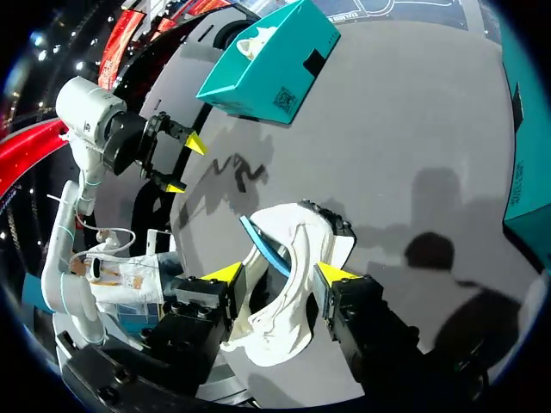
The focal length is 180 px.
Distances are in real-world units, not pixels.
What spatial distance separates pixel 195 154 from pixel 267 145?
52.9cm

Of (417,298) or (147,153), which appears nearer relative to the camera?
(417,298)

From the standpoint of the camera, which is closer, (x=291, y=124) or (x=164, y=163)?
(x=291, y=124)

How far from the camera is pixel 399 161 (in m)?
0.194

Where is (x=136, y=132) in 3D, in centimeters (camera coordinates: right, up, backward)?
(-21.7, 9.9, -20.1)

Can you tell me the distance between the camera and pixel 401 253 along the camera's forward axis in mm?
173

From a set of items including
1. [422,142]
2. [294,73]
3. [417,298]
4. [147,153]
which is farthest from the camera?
[294,73]

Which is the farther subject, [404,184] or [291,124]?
[291,124]

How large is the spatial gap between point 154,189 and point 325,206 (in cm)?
257.8

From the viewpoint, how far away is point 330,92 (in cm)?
29.5

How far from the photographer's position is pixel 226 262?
408 millimetres

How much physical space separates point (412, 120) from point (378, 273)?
0.208 m

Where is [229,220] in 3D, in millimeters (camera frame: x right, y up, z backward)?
(-122, -54, -432)

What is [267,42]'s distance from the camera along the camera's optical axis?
0.764 feet

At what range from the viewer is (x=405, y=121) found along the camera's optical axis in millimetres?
191

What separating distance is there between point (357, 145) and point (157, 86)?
2.503 meters

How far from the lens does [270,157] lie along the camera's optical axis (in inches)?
14.62

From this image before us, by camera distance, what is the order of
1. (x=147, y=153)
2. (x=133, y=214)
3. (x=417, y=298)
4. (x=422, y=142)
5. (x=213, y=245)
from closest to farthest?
(x=417, y=298) → (x=422, y=142) → (x=147, y=153) → (x=213, y=245) → (x=133, y=214)

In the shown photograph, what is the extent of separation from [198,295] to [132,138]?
0.834ft

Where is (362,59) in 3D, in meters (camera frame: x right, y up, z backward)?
(0.160, 0.269, -0.252)

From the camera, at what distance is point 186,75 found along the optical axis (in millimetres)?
1748

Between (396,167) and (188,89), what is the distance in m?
2.564

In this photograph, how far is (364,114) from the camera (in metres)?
0.240
